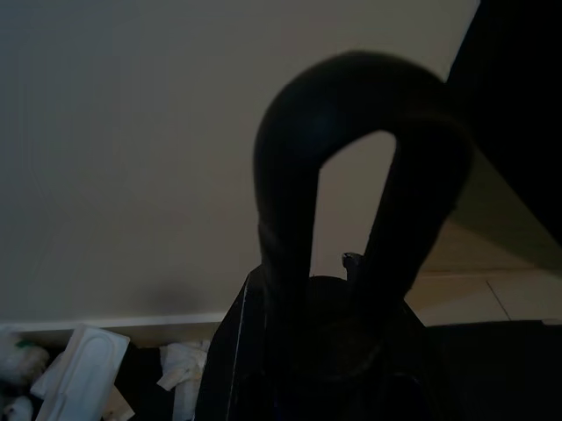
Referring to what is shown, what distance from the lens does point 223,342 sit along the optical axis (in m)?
0.068

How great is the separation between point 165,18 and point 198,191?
0.205 meters

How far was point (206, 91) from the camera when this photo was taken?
345 mm

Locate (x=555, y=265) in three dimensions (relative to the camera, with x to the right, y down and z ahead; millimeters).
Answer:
(699, 147, 895)

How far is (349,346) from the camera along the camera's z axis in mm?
68

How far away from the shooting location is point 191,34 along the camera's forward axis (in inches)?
11.97

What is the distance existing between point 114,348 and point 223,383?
0.680 metres

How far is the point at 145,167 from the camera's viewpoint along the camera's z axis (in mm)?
410

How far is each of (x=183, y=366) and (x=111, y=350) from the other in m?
0.136

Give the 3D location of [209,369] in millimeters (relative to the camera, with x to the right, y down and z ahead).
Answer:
(-13, 30, 65)

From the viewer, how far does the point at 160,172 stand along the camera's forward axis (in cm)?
41.8

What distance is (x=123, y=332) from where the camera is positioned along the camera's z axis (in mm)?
671

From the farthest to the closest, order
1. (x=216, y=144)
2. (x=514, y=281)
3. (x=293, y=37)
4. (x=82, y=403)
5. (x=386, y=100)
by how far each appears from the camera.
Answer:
1. (x=514, y=281)
2. (x=82, y=403)
3. (x=216, y=144)
4. (x=293, y=37)
5. (x=386, y=100)

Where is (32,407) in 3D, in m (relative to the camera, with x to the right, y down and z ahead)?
(-0.429, 0.344, 0.606)

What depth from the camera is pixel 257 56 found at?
0.323m

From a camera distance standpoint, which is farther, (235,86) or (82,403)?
(82,403)

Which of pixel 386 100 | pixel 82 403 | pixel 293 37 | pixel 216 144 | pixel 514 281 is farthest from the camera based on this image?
pixel 514 281

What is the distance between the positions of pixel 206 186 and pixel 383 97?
16.26 inches

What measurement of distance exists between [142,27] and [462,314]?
0.868 meters

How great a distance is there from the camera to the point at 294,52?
321 mm

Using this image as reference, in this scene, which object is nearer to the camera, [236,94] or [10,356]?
[236,94]

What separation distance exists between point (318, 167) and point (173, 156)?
0.379 m

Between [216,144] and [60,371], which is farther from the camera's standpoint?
[60,371]
